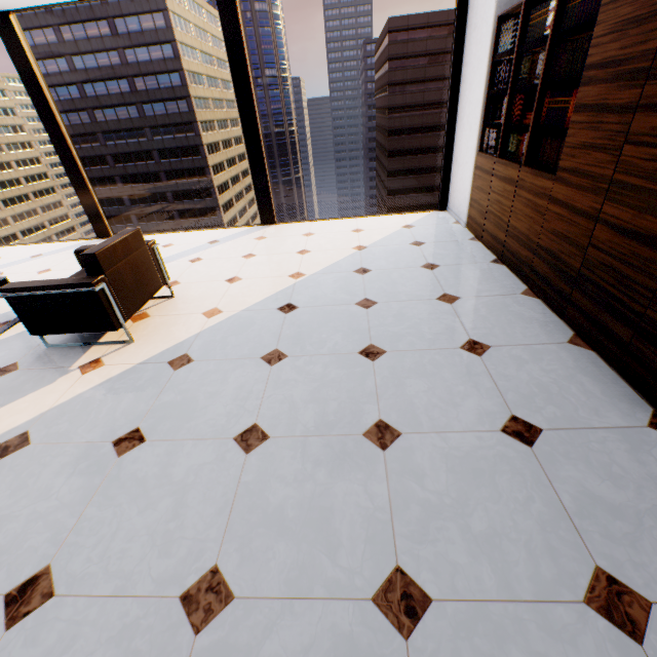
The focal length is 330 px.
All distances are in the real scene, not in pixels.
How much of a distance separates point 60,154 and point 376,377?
623 cm

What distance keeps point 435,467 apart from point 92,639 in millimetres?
1537

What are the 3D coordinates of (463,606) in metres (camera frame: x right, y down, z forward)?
(0.49, 1.01, 1.19)

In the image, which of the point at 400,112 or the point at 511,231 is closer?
the point at 511,231

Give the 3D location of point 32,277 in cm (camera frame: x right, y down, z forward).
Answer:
(-409, -70, 454)

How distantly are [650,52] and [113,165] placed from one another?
7564 cm

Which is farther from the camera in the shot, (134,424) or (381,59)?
(381,59)

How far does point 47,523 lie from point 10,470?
54cm

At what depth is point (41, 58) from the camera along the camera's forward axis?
51.1 m

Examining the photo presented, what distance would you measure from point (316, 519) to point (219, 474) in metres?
0.58

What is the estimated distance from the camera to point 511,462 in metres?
1.63

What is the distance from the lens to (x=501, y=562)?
4.24 ft

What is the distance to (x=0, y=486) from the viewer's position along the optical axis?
1.79 meters

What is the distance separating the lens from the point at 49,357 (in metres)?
2.81

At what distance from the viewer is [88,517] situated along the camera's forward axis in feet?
5.23

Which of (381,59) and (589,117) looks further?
(381,59)

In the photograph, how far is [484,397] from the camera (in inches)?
78.7

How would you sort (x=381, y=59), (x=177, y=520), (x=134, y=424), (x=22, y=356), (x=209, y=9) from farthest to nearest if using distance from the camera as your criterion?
(x=209, y=9) > (x=381, y=59) > (x=22, y=356) > (x=134, y=424) > (x=177, y=520)

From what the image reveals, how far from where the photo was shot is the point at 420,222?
5.04 m

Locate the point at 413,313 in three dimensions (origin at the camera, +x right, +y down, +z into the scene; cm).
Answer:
(74, -13, 287)

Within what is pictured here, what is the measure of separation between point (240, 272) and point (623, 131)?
3.52 meters

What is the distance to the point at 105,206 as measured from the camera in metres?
63.3

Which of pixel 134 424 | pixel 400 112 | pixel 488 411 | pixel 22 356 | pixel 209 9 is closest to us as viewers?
pixel 488 411
